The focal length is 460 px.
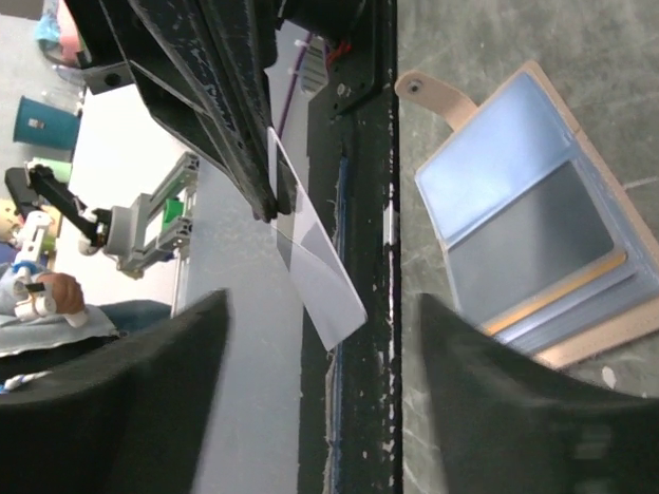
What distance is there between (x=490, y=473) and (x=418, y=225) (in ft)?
0.81

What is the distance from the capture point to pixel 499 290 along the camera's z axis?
0.23 m

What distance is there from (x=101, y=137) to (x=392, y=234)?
8.364ft

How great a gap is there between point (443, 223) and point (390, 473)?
166 millimetres

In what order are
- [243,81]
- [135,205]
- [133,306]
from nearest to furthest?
[243,81], [135,205], [133,306]

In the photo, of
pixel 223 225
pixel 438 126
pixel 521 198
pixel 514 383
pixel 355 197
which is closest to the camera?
pixel 514 383

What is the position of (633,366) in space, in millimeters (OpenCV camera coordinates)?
(129, 51, 191)

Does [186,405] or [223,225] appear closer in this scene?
[186,405]

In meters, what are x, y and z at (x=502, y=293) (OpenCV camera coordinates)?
(0.088, 0.024, 0.230)

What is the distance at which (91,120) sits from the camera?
247.9cm

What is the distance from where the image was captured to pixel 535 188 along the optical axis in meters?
0.23

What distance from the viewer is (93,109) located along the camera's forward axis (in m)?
2.49

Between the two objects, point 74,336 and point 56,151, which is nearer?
point 74,336

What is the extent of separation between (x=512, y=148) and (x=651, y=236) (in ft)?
0.28

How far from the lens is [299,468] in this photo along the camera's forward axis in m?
0.38

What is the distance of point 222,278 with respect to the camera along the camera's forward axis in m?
0.61

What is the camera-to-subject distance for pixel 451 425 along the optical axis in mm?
104

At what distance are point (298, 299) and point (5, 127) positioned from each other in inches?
105.80

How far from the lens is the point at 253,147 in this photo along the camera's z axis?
14.4 cm

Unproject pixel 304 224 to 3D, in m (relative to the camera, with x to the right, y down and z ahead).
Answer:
(-0.009, -0.008, 0.159)

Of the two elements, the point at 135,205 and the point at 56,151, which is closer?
the point at 135,205

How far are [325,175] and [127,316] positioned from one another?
0.85 m

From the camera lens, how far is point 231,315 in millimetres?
568
